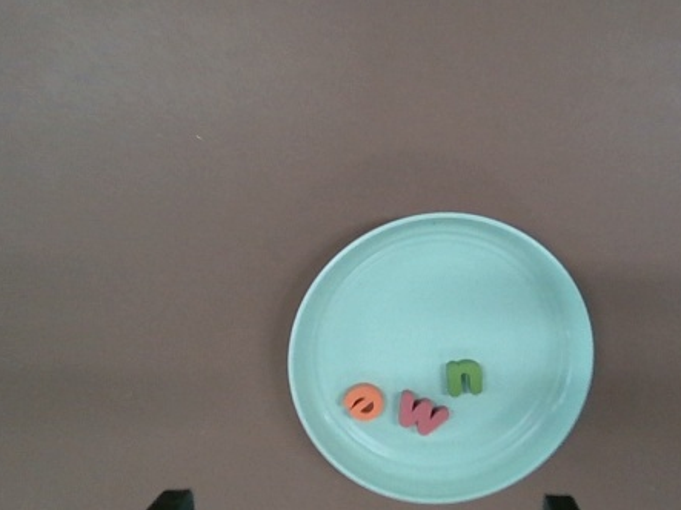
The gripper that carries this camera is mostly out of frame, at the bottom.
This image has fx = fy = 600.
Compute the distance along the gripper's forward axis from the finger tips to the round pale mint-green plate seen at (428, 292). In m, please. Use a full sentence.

The along-axis distance from the fingertips to the round pale mint-green plate seen at (428, 292) works out to 0.234 metres.

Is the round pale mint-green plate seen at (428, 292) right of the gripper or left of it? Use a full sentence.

Measured against the claw, the round pale mint-green plate seen at (428, 292) lies right.

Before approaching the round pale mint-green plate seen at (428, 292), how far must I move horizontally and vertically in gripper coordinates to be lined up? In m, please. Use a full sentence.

To center the round pale mint-green plate seen at (428, 292) on the tool axis, the gripper moves 0.023 metres right and 0.032 metres up.

